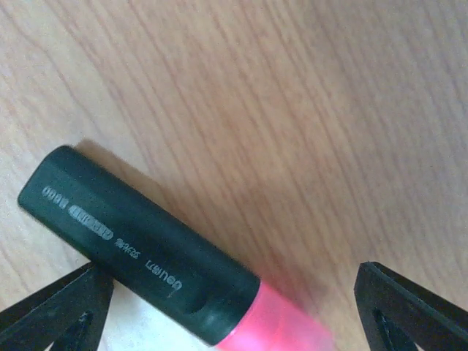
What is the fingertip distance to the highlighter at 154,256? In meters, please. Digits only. 0.03
